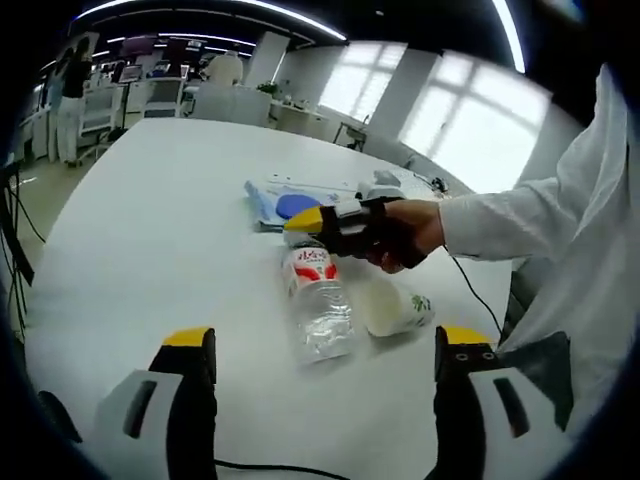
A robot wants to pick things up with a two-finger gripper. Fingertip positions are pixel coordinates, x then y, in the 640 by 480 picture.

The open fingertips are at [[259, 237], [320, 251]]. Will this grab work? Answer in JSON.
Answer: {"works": false, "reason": "finger_hits_object"}

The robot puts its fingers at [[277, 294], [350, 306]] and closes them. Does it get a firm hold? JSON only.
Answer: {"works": true}

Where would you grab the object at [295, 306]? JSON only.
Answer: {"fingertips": [[271, 287], [347, 297]]}

